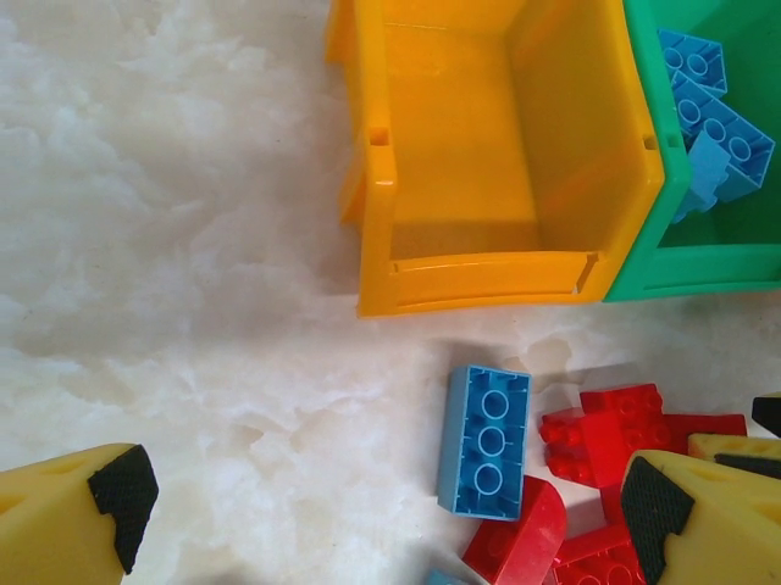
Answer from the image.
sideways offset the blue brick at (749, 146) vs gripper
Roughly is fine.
18 cm right
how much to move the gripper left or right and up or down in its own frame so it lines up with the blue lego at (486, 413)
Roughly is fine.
4 cm right, then 7 cm down
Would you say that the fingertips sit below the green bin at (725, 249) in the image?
yes
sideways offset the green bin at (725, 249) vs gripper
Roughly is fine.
17 cm right
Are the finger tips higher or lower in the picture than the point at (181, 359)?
lower
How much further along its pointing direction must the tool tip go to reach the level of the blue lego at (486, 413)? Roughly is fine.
roughly 10 cm
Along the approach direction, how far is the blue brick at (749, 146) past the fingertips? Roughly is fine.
roughly 18 cm
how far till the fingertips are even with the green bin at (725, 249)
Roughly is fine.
roughly 15 cm
